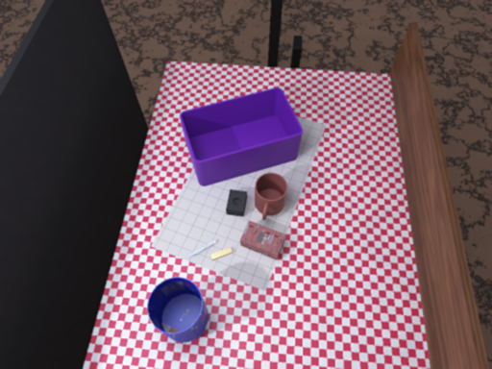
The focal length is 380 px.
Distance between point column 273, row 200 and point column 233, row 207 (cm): 13
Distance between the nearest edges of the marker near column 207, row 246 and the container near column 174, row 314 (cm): 10
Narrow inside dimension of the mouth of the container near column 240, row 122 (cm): 18
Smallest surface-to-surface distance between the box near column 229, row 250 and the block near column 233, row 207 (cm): 10
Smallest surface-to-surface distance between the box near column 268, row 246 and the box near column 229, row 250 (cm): 3
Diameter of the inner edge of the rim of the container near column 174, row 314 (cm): 12
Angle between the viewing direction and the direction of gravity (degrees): 30
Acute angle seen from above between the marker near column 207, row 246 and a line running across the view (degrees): 32
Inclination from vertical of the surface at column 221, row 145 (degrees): 90
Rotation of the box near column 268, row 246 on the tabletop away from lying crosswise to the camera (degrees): 23
